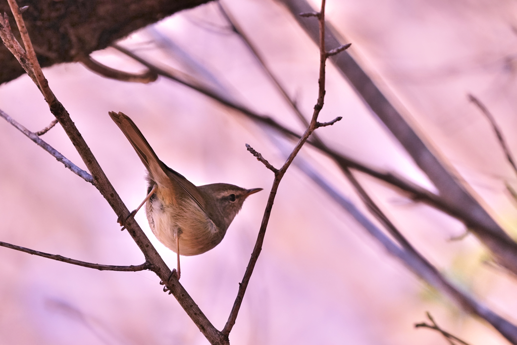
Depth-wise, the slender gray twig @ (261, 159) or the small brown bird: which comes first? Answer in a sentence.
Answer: Pretty sure it's the slender gray twig.
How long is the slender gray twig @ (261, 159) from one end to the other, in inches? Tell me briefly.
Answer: 0.8 in or so.
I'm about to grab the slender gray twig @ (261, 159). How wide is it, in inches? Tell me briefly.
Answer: Looks like 0.1 in.
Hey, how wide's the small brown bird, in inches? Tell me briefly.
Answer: About 2.3 in, judging by the image.
